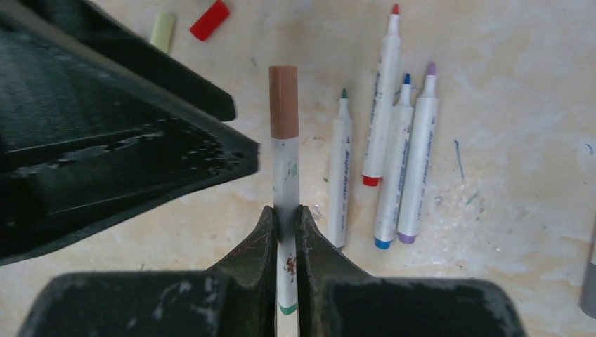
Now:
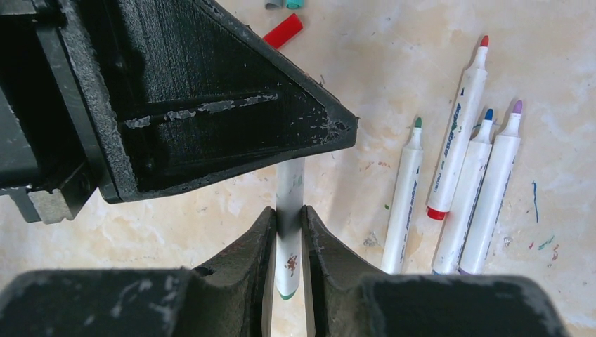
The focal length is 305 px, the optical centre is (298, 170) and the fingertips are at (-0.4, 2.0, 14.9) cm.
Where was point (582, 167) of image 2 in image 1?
[496, 121]
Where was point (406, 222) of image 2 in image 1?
[343, 192]
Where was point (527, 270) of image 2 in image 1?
[459, 226]
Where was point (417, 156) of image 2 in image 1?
[346, 126]
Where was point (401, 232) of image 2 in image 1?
[339, 202]
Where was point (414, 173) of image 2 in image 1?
[344, 142]
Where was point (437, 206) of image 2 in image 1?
[369, 173]
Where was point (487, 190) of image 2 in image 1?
[413, 152]
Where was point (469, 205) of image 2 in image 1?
[398, 168]
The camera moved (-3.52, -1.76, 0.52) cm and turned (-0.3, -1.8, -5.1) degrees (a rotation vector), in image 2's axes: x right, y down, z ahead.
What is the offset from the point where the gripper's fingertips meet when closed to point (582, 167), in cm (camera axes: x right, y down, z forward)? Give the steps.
Match in image 1: (496, 121)
Lens distortion: small
Corrected for the turn = (496, 121) rotated by (0.3, 1.8, 5.1) degrees = (514, 137)
Shift in x = 514 - 582 = -68 px
Pixels from centre = 514 - 298 = 216 px
Depth = (focal length * move right - pixels from centre * move ahead) / shift = (305 * (-3.52) - 216 * 0.52) / (-68) = (-1073.6 - 112.32) / (-68) = -1185.92 / (-68) = 17.4 cm
Right of the camera ≈ 16.5 cm
Down from the camera ≈ -0.2 cm
From the fingertips = (right, down, depth) - fingertips = (16.5, -0.2, 17.4) - (-0.4, 2.0, 14.9) = (16.9, -2.2, 2.5) cm
Between the fingers? no
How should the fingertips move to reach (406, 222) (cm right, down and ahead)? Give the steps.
Match in image 1: (343, 192)
Lens distortion: small
Corrected for the turn = (343, 192) rotated by (0.3, 1.8, 5.1) degrees = (351, 195)
Shift in x = 351 - 406 = -55 px
Pixels from centre = 351 - 298 = 53 px
Depth = (focal length * move right - pixels from centre * move ahead) / shift = (305 * (-3.52) - 53 * 0.52) / (-55) = (-1073.6 - 27.56) / (-55) = -1101.16 / (-55) = 20.0 cm
Right of the camera = (x - centre x) * depth / focal length = (406 - 298) * 20.0 / 305 = 7.1 cm
Down from the camera = (y - centre y) * depth / focal length = (222 - 170) * 20.0 / 305 = 3.4 cm
From the fingertips = (right, down, depth) - fingertips = (7.1, 3.4, 20.0) - (-0.4, 2.0, 14.9) = (7.5, 1.4, 5.1) cm
Between the fingers? no
